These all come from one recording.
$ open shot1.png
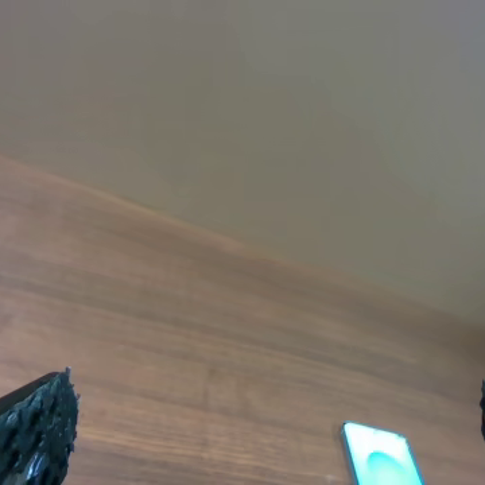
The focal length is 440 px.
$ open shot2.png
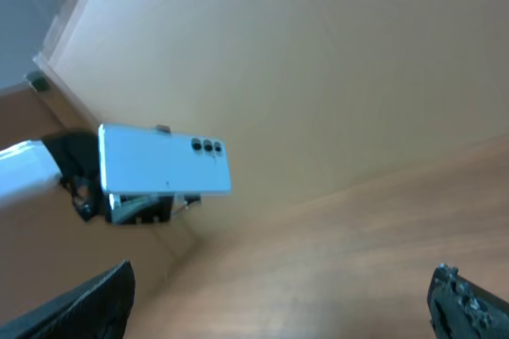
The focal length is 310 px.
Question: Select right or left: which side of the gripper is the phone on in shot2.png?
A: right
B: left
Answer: B

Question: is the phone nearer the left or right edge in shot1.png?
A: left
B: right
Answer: B

